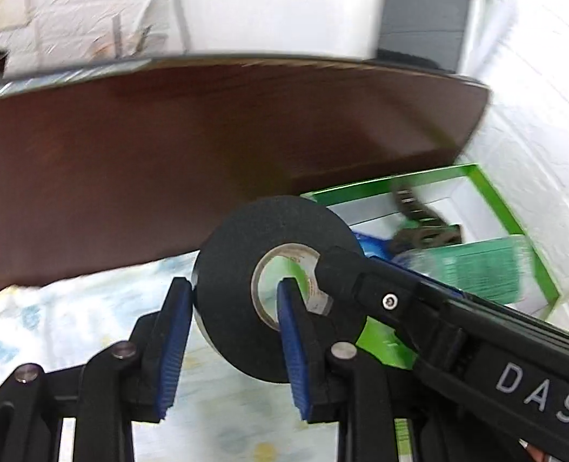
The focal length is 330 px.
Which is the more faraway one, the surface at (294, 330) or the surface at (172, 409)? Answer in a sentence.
Comparing how far the surface at (294, 330) and the surface at (172, 409) are from the camera, the farther is the surface at (172, 409).
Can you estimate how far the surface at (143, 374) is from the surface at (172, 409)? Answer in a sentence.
The surface at (143, 374) lies at a distance from the surface at (172, 409) of about 5.9 inches.
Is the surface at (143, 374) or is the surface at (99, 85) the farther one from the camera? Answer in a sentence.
Of the two, the surface at (143, 374) and the surface at (99, 85), the farther is the surface at (99, 85).
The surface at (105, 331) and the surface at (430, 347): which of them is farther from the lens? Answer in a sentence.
Comparing the surface at (105, 331) with the surface at (430, 347), the object at greater depth is the surface at (105, 331).
